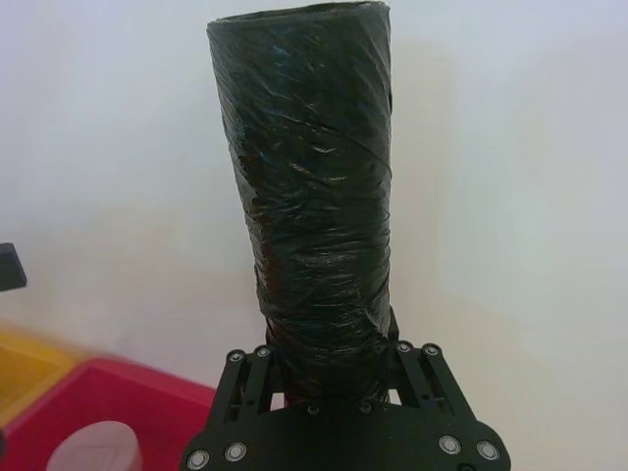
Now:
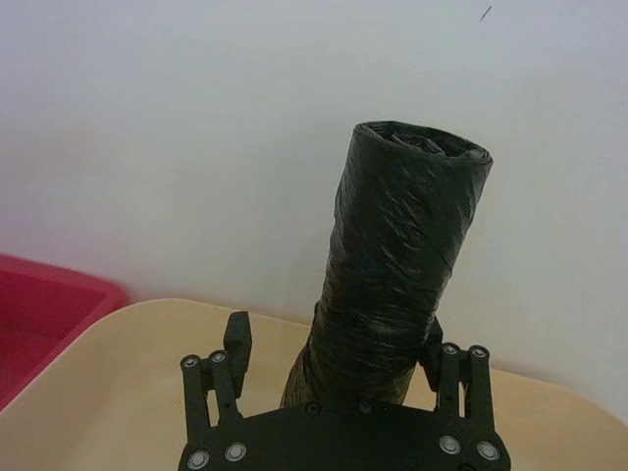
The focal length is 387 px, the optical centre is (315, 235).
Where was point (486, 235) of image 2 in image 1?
out of view
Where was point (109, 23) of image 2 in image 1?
hidden
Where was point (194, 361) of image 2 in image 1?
on the gripper
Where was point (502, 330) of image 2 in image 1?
out of view
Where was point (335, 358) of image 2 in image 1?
moved
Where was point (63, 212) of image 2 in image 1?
[221, 340]
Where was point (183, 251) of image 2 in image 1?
hidden
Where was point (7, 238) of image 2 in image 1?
[162, 358]
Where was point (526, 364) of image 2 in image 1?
out of view
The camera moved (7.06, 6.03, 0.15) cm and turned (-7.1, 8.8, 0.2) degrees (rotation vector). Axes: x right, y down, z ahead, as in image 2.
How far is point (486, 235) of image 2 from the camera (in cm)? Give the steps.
Same point in image 1: out of view, so can't triangulate
Estimated depth ≈ 22.5 cm
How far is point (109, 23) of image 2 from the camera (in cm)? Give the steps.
Same point in image 1: hidden, so can't triangulate
Estimated depth ≈ 20.2 cm
